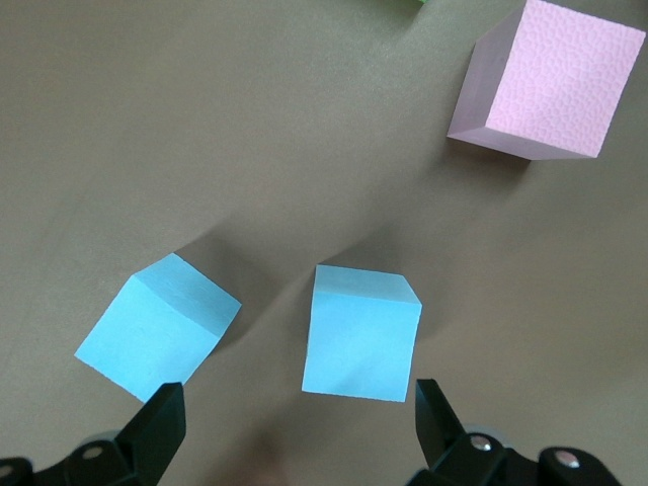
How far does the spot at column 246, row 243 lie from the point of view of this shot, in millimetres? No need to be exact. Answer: 264 millimetres
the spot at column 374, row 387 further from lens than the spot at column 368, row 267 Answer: No
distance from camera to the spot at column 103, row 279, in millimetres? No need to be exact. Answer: 269 millimetres
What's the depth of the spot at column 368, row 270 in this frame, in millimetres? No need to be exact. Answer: 267 millimetres
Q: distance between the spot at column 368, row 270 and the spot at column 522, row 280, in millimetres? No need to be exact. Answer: 107 millimetres
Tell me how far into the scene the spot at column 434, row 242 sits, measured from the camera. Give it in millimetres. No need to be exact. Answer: 263 millimetres
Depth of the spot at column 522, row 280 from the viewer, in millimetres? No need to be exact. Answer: 268 millimetres
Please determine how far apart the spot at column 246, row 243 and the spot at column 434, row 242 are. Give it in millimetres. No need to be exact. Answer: 126 millimetres
